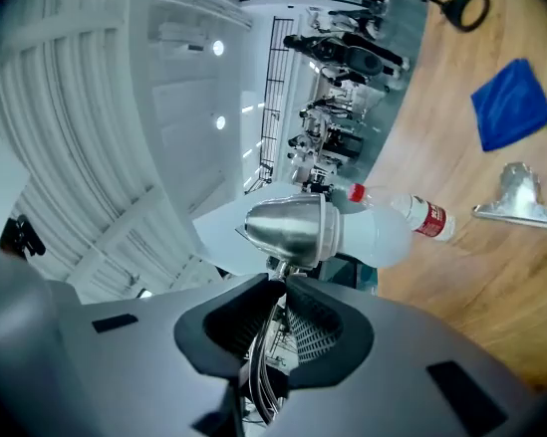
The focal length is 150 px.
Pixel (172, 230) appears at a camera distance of 236.4 cm.
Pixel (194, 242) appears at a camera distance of 272.3 cm.
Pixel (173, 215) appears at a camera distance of 204.8 cm.
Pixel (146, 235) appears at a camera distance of 185.0 cm.
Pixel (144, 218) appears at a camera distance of 173.6 cm.
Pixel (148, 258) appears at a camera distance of 198.3 cm.
